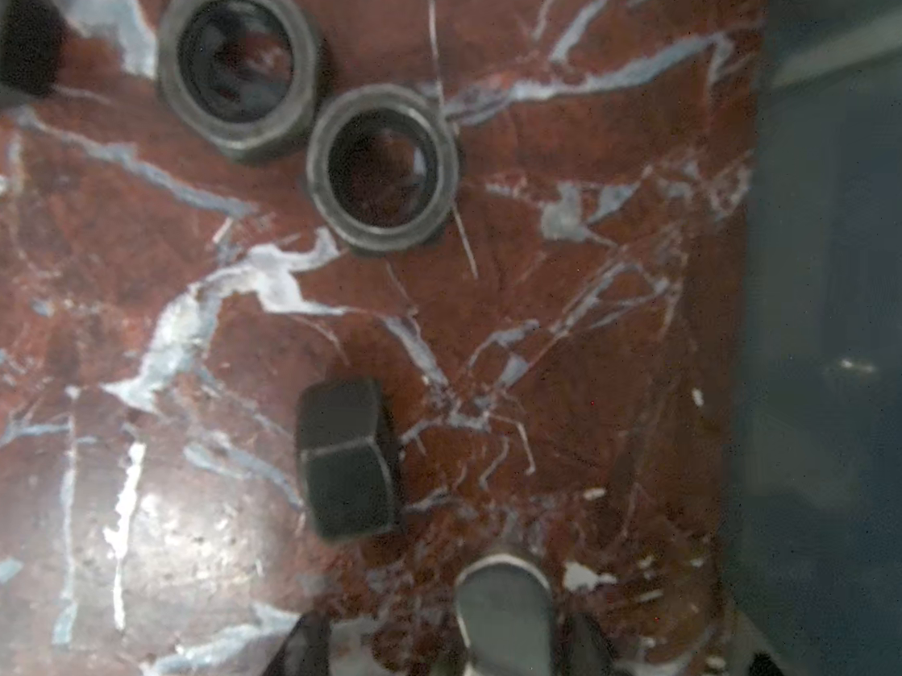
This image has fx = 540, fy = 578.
Wrist-cam up/down from the gripper's centerline toward the organizer box at [858, 340]: up
the organizer box at [858, 340] left-right relation to gripper: right
fingertip distance (the silver wing nut at [501, 634]): 1.2 centimetres
